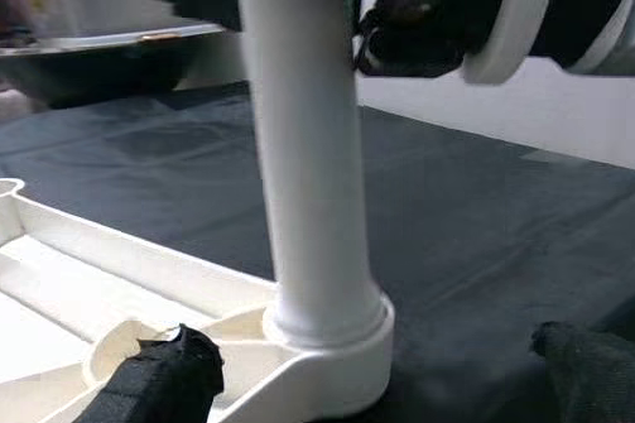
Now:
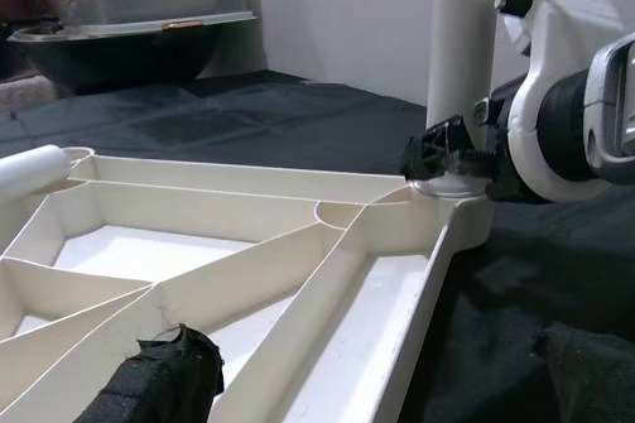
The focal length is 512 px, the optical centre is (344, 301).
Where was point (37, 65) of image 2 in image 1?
[9, 79]
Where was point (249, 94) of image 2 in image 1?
[226, 105]
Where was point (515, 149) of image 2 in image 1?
moved
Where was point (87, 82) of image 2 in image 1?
[61, 96]
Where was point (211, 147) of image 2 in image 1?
[185, 161]
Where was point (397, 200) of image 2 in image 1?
moved
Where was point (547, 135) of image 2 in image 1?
moved
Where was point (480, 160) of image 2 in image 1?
moved
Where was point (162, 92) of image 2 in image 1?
[137, 105]
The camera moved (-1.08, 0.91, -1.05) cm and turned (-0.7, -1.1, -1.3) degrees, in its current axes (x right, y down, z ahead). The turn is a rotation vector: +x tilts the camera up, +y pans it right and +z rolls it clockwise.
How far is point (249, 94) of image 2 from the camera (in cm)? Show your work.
In image 1: (226, 105)
Lens distortion: small
With the camera's turn undone = (226, 105) rotated by (0.7, 1.1, 1.3) degrees = (240, 96)
Shift in x = 240 - 249 = -9 px, too small to triangulate
Depth ≈ 79.6 cm
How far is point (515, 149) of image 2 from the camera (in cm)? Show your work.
In image 1: it moved, so can't triangulate
Depth ≈ 25.7 cm
